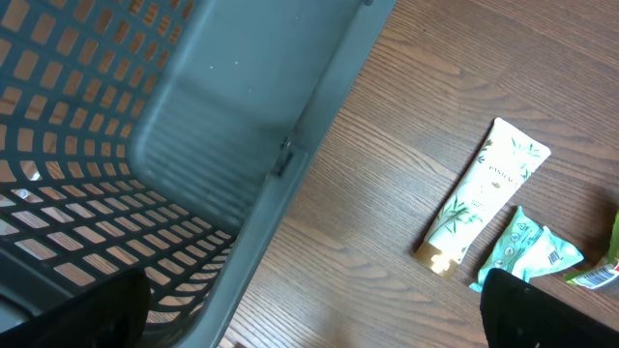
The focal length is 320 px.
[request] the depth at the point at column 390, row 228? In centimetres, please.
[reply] ~42.3 centimetres.
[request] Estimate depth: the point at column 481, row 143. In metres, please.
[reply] ~0.413 metres.
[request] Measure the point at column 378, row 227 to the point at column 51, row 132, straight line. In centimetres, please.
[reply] ~39.3 centimetres.
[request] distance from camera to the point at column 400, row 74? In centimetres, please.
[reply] ~42.8 centimetres.
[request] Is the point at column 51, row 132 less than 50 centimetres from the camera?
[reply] Yep.
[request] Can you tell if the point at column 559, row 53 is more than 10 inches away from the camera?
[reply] Yep.
